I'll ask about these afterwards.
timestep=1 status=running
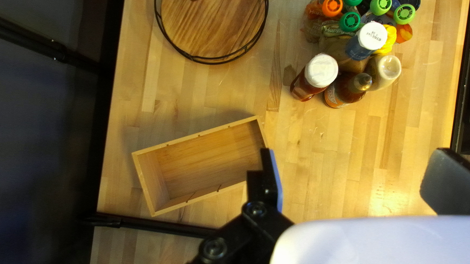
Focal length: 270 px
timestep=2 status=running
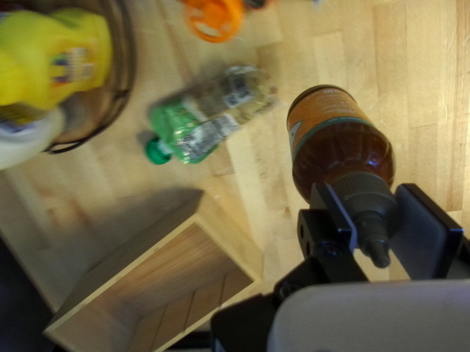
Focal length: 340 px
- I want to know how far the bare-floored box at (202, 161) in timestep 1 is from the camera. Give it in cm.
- 61.3 cm
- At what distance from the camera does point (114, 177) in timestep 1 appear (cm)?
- 63.0 cm
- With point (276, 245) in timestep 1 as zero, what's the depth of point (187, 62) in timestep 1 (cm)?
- 54.9 cm
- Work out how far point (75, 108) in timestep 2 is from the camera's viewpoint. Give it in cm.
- 37.4 cm
